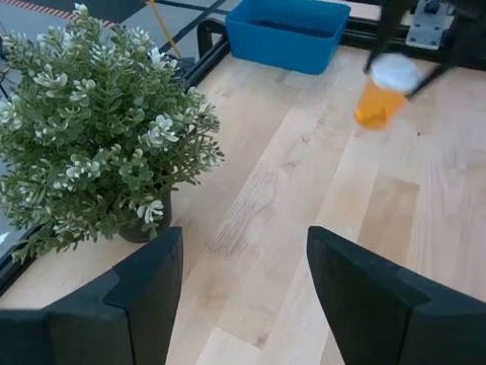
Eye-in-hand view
If a zoomed-in crop is centered on the plant and I want it on the white cap at [393, 70] instead, which way do I slide the crop, left or right?
right
Sweeping across the picture rightward, which of the plant or the white cap at [393, 70] gets touched last?
the white cap
If a gradient fades the image to black at its top edge, which of the white cap at [393, 70] or the plant would be dimmed more?
the white cap
